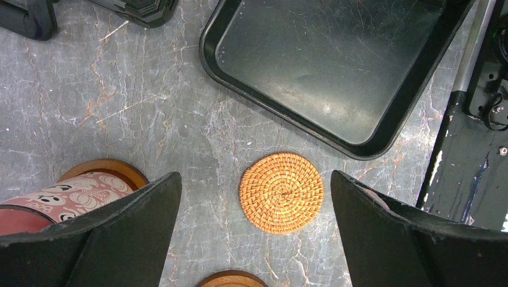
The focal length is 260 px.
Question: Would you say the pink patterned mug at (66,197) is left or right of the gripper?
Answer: left

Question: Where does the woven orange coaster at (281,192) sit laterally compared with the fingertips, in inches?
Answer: right by 1.2 inches

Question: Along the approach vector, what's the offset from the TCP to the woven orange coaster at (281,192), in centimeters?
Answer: 6.8 centimeters

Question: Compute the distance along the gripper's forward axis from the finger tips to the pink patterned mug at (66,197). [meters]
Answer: 0.014 meters

